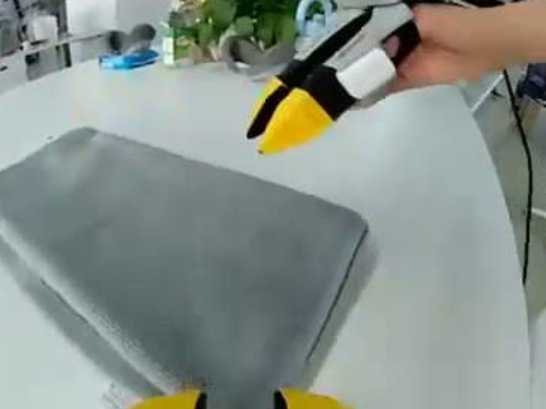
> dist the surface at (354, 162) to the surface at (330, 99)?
185 millimetres
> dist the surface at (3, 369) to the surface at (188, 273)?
131 millimetres
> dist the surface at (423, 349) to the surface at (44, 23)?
3613 millimetres
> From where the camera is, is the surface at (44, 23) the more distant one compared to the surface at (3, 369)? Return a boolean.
true
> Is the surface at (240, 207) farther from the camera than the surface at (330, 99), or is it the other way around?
the surface at (240, 207)
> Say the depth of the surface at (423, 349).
166 millimetres
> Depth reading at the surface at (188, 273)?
183 millimetres
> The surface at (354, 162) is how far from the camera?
356 millimetres
